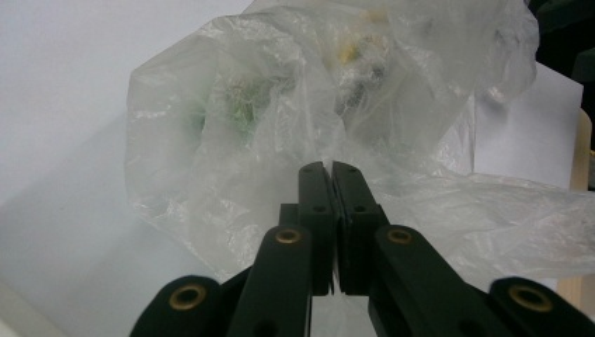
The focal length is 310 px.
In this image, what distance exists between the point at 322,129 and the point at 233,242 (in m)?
0.079

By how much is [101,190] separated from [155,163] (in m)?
0.035

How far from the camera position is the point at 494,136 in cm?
27.9

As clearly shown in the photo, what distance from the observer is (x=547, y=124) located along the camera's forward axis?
30.6 centimetres

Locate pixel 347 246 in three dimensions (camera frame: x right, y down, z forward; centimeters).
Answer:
(1.3, 2.0, 7.7)

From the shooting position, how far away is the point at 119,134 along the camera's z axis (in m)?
0.202

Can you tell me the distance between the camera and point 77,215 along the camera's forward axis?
17.2 centimetres

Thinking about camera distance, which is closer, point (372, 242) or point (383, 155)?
point (372, 242)

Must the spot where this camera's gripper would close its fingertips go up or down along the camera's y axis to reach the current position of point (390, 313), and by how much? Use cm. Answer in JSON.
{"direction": "down", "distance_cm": 2.5}

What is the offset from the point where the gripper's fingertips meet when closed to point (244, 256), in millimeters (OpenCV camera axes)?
(-38, 40, 52)

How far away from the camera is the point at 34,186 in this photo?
0.175m

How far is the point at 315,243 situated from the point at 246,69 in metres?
0.121

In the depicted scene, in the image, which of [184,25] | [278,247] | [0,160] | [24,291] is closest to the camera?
[278,247]

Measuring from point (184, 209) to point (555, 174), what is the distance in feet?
1.025

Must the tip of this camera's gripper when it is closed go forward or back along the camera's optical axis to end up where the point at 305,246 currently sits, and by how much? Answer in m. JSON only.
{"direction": "back", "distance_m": 0.045}

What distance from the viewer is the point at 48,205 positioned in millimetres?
171

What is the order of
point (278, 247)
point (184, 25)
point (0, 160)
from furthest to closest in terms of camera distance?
point (184, 25)
point (0, 160)
point (278, 247)

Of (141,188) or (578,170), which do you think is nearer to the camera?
(141,188)

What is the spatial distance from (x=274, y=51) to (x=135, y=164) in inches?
4.24

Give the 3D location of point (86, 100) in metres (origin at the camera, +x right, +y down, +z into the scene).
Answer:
(-0.146, -0.047, 0.209)

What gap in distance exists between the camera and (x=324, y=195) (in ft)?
0.286

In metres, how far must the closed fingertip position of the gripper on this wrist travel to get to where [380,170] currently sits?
0.113

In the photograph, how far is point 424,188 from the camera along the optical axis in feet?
0.739

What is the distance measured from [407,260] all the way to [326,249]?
0.023 meters

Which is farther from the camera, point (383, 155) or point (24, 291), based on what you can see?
point (383, 155)

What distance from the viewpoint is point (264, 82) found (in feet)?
0.539

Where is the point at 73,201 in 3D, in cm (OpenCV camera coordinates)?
(-13.0, 1.9, 17.5)
